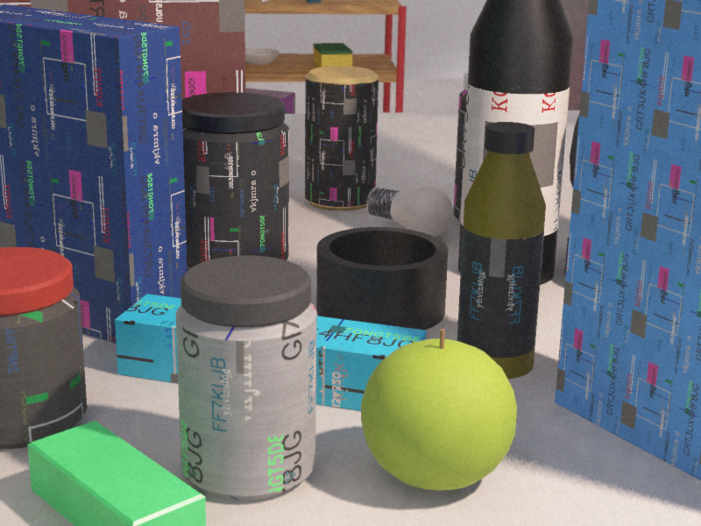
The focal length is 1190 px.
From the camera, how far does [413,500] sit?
2.023 ft

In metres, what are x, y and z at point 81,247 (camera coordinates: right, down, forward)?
(-0.178, -0.010, 0.786)

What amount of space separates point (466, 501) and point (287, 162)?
1.235 feet

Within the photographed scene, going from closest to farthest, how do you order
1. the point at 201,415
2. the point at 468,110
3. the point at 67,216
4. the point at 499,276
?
1. the point at 201,415
2. the point at 499,276
3. the point at 67,216
4. the point at 468,110

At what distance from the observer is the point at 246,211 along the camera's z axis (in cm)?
89.3

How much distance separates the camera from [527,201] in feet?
2.362

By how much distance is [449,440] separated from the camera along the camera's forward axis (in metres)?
0.586

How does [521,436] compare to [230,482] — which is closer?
[230,482]

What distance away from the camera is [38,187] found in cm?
79.2

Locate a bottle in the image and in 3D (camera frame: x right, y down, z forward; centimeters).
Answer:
[503, 251], at (9.4, -0.7, 72.5)

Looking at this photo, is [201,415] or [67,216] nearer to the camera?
[201,415]

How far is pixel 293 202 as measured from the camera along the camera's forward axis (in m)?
1.106

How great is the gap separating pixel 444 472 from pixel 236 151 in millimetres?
362

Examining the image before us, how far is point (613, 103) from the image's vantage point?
64.0cm

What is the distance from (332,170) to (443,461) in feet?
1.685

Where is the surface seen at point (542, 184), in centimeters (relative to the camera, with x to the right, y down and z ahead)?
(14.3, -5.8, 88.3)

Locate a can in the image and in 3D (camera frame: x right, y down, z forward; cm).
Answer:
(340, 137), at (-0.9, -11.2, 105.5)

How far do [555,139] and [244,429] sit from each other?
39.1 centimetres

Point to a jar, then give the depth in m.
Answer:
[236, 176], 0.881 m

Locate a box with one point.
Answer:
(94, 153)

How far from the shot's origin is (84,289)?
79.6 cm
